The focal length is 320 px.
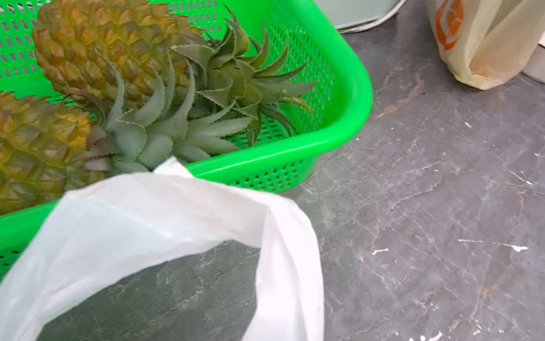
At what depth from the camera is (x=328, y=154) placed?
32.4 centimetres

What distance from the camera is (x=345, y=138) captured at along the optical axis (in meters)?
0.210

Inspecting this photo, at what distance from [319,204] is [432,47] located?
0.314 m

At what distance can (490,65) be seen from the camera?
351 mm

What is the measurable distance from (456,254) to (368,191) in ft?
0.312

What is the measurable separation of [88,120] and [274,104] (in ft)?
0.436

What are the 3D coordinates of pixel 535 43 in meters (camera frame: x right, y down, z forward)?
(0.295, -0.133, 0.330)

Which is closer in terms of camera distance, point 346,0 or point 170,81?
point 170,81

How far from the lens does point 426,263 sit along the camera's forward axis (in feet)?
0.840

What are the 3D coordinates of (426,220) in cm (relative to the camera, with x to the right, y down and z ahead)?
(14.5, 4.5, 28.1)

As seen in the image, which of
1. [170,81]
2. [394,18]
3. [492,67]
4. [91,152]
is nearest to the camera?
[91,152]

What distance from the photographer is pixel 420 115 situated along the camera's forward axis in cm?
36.3

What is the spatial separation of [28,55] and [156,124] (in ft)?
0.671

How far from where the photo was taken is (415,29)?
472 millimetres

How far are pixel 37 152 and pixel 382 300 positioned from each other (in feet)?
0.813

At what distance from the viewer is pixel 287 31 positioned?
323mm

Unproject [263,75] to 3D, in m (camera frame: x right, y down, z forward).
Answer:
(-0.006, -0.075, 0.280)

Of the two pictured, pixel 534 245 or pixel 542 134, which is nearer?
pixel 534 245

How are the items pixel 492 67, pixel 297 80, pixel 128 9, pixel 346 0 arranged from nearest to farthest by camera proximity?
pixel 128 9 → pixel 297 80 → pixel 492 67 → pixel 346 0

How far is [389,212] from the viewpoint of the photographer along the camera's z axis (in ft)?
0.935

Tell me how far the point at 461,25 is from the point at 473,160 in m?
0.151

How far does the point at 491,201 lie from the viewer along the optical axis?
0.969 ft

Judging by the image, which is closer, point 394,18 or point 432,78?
point 432,78
